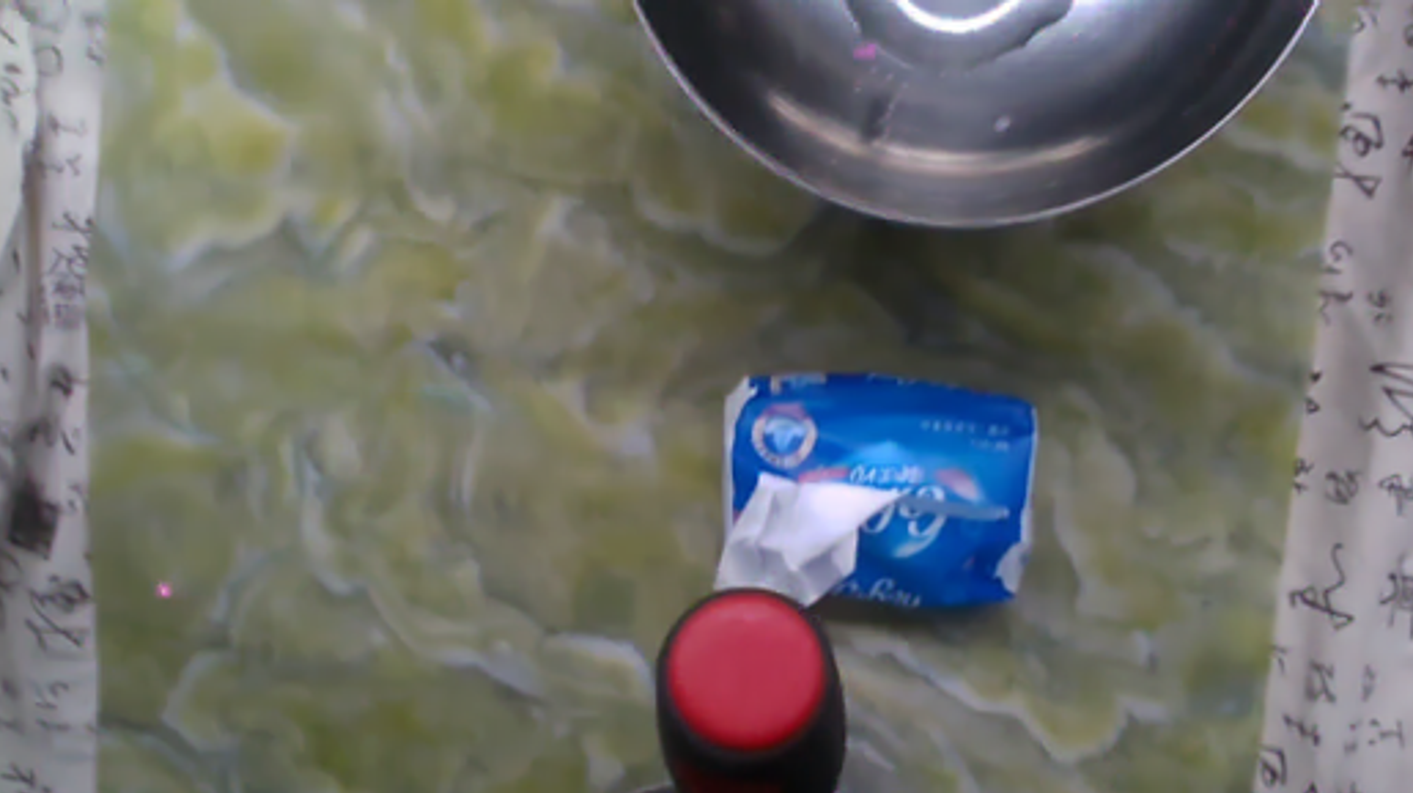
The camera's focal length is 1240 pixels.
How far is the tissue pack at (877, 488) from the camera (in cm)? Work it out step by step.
Real size ≈ 10.7 cm
Endpoints: (872, 600), (883, 378)
Size in the image = √((883 − 872)² + (600 − 378)²) = 222 px
Distance = focal length × real size ÷ size in the image = 1240 × 10.7 ÷ 222 = 59.8 cm
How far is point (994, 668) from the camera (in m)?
0.622
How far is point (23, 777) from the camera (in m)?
0.671
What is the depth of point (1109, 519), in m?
0.608
